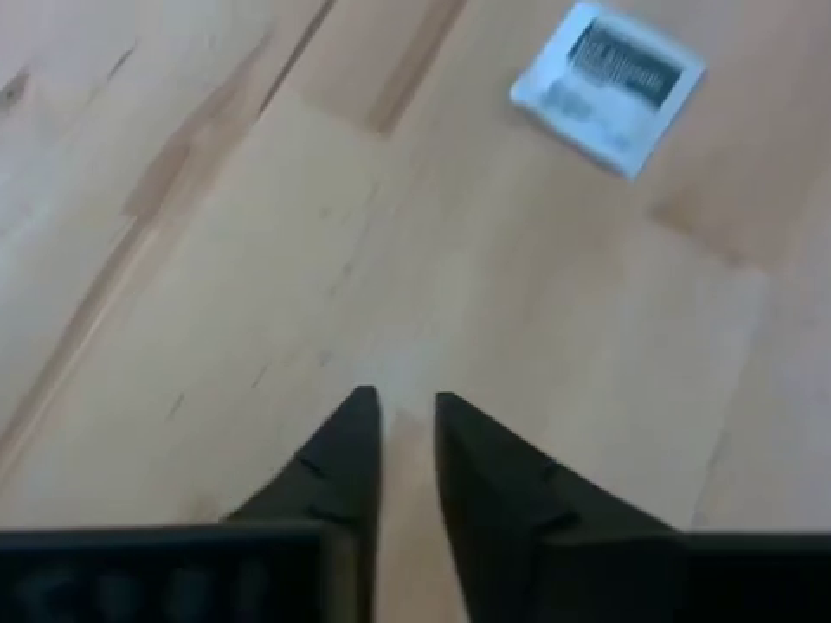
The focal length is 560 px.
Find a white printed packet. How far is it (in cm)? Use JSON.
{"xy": [608, 80], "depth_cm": 19.6}
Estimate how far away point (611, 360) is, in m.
0.169
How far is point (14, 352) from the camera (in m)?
0.171
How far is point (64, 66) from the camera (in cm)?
20.0
